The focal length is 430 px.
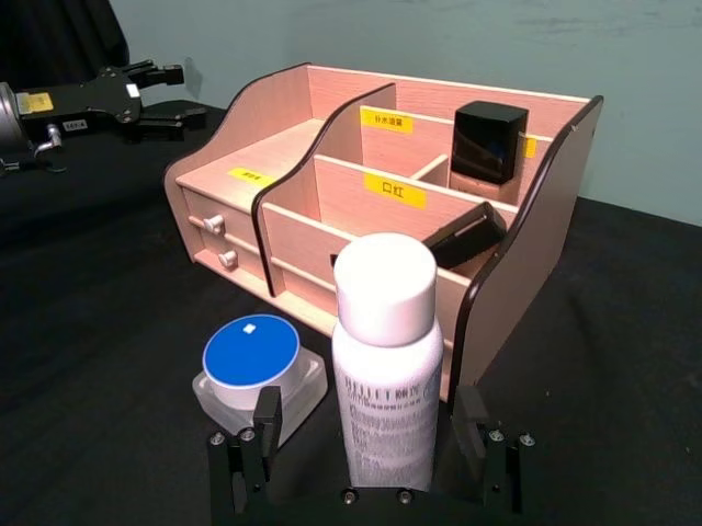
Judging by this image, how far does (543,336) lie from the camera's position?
300mm

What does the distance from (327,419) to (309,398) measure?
0.020 m

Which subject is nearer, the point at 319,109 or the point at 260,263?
the point at 260,263

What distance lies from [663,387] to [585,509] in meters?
0.102

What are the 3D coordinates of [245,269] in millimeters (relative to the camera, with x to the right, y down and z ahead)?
(-89, 5, 376)

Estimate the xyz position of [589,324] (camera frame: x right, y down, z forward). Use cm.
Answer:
(17.2, 4.4, 30.6)

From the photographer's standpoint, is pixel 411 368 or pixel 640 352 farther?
pixel 640 352

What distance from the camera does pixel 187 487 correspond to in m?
0.234

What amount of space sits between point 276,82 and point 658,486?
412 mm

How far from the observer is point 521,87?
17.54 inches

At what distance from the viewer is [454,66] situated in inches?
18.89

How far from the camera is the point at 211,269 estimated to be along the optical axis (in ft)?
1.290

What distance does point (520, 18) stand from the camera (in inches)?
16.29

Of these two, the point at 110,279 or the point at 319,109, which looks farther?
the point at 319,109

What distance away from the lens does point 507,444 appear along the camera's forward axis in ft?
0.442

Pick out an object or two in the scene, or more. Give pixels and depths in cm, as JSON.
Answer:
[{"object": "jar", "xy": [253, 357], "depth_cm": 23.4}, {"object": "box", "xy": [527, 251], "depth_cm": 26.0}, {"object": "table", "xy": [109, 330], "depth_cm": 33.8}, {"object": "bottle", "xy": [386, 351], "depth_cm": 14.9}]

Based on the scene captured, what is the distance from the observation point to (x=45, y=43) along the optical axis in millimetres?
854

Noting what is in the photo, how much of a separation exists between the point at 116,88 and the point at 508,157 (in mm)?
353
